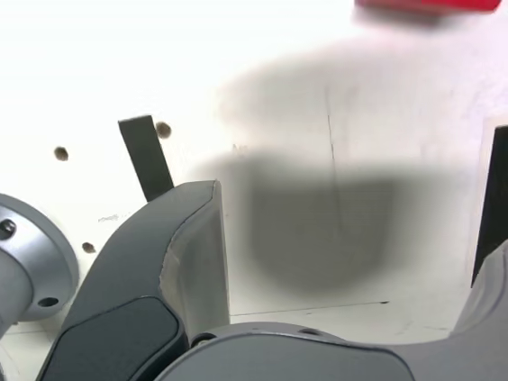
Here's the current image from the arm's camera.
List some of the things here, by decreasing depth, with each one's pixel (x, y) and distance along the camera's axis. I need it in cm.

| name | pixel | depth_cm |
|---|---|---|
| black strip | [494, 225] | 20.0 |
| black strip | [139, 134] | 19.4 |

